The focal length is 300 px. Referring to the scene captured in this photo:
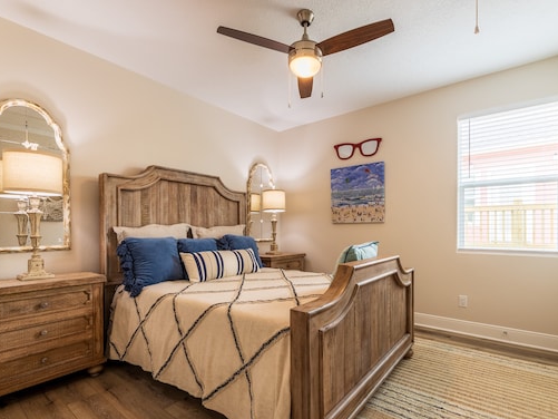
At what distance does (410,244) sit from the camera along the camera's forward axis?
340 cm

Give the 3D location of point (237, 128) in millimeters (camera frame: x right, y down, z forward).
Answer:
(-541, -1078, 4164)

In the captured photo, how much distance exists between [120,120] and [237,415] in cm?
274

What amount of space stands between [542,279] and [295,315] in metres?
2.69

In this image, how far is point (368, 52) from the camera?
2642 millimetres

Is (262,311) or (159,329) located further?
(159,329)

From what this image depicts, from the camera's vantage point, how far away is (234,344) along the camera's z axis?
5.10 feet

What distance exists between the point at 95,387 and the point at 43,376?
0.32m

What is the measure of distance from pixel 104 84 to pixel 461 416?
377cm

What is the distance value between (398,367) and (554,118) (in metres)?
2.63

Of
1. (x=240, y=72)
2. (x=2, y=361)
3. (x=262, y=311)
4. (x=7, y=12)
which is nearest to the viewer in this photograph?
(x=262, y=311)

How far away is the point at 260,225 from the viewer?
4343 mm

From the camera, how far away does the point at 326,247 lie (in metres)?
4.14

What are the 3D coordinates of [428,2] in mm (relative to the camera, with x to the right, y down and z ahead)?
(1016, -1396, 2057)

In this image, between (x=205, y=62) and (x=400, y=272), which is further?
(x=205, y=62)

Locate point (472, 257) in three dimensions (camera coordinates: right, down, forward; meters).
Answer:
(1.98, 0.50, 2.98)

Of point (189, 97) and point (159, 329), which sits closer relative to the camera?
point (159, 329)

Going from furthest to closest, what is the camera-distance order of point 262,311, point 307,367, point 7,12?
point 7,12 > point 262,311 > point 307,367

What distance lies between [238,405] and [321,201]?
3053 mm

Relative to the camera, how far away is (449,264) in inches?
123

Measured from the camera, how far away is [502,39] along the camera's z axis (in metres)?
2.41

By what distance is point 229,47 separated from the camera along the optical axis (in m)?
2.64

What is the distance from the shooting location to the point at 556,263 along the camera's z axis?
2.56m
